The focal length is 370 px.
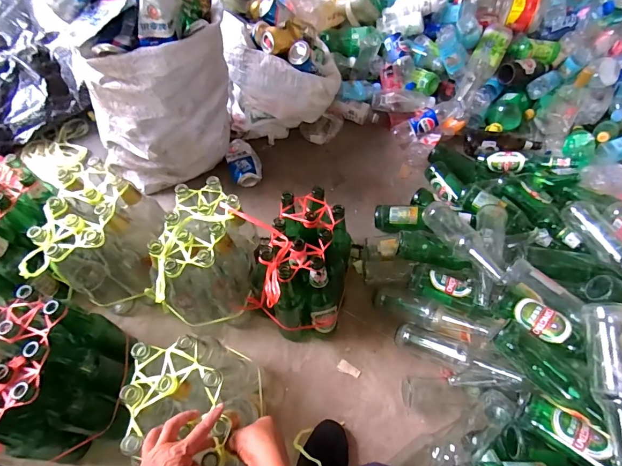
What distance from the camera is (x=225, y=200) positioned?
769mm

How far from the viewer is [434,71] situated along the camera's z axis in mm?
1219

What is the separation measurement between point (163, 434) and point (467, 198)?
2.729ft

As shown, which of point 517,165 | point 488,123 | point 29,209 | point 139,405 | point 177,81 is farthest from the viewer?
point 488,123

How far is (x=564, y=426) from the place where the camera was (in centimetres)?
61.5

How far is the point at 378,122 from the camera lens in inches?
47.01

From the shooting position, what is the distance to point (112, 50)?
2.224ft

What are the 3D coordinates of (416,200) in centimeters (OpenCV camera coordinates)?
(29.2, -9.0, 102.2)

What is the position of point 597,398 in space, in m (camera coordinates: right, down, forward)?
(0.477, 0.276, 0.600)

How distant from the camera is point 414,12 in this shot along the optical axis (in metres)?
1.20

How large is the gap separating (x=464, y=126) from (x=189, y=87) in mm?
810

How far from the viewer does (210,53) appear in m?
0.77

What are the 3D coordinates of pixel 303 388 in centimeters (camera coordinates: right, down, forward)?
(-1.7, 34.1, 79.9)

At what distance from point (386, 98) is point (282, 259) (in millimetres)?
721

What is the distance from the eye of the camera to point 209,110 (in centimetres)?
88.9

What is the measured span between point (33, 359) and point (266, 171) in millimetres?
705

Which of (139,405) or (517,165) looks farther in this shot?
(517,165)

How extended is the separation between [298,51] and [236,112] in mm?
268

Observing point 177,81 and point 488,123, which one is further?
point 488,123

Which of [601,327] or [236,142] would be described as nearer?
[601,327]

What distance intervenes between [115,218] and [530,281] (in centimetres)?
85.7

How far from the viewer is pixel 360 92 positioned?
1.18 metres

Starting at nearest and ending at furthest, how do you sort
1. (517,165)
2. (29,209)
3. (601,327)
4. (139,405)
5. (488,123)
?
(139,405)
(601,327)
(29,209)
(517,165)
(488,123)
